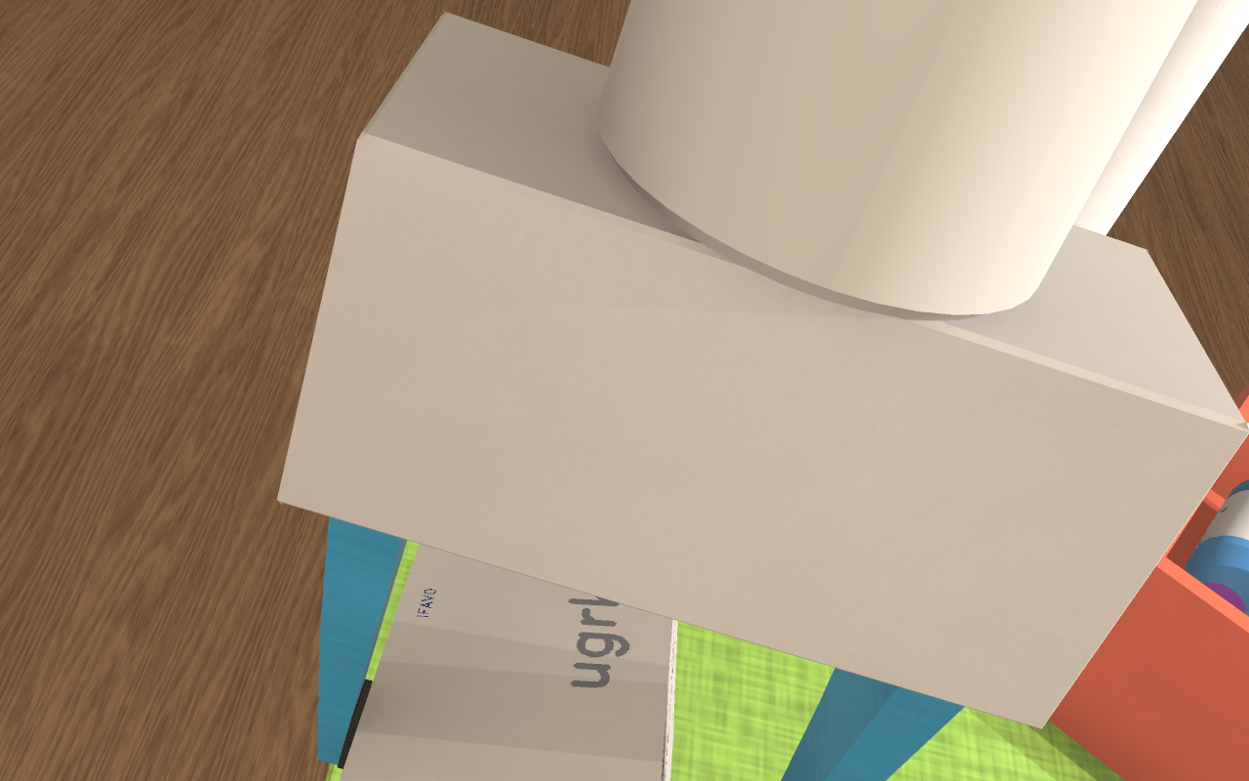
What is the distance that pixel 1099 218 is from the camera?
52.8 cm

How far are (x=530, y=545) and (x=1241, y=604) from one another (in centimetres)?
63.5

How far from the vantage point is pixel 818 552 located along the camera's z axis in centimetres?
19.7

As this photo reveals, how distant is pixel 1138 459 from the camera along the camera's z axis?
184 millimetres

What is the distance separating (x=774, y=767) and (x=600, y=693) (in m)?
0.380

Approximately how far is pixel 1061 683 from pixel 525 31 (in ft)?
9.011

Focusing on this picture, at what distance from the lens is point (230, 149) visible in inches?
89.79

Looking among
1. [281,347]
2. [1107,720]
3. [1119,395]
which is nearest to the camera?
[1119,395]

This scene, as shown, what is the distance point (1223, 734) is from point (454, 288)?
1.848ft

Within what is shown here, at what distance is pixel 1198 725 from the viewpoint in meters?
0.628

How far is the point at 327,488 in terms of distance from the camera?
0.198 m

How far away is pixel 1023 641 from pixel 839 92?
0.094 m

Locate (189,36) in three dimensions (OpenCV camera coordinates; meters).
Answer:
(-0.806, -0.656, 2.478)

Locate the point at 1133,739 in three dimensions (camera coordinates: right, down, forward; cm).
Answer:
(24.9, 17.1, 65.5)

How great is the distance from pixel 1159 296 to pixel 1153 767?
1.699 ft

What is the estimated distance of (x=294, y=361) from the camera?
77.88 inches

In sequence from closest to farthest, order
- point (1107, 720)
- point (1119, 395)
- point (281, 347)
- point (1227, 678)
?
point (1119, 395) → point (1227, 678) → point (1107, 720) → point (281, 347)

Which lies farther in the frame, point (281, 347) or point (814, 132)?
point (281, 347)

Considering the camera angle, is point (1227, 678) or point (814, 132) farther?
point (1227, 678)

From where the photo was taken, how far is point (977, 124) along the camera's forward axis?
155mm

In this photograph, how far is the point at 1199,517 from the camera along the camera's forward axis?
825mm

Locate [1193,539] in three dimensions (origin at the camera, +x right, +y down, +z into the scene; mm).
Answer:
(345, 90, 809)
